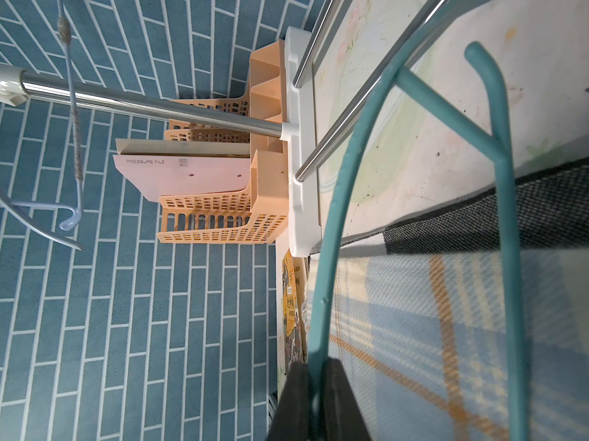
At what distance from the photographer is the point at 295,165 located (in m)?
0.402

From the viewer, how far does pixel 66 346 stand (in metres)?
0.566

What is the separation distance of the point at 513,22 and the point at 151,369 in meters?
0.790

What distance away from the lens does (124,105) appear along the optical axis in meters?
0.355

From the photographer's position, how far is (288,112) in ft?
1.391

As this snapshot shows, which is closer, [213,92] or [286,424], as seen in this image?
[286,424]

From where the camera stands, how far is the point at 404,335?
16.4cm

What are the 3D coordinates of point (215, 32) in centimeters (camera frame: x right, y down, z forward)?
(-15.3, -34.6, 51.1)

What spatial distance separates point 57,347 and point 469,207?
0.790 m

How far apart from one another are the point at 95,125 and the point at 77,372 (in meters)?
0.545

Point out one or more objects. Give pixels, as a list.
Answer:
- teal hanger (335, 213)

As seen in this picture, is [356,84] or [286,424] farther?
[356,84]

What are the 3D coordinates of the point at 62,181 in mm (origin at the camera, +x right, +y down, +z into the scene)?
(-545, -85, 626)

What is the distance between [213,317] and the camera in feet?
2.172

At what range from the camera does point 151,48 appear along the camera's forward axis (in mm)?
549

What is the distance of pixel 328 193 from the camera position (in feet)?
1.204

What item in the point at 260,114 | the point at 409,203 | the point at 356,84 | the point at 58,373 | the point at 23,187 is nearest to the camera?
the point at 409,203

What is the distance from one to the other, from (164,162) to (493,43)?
454 millimetres
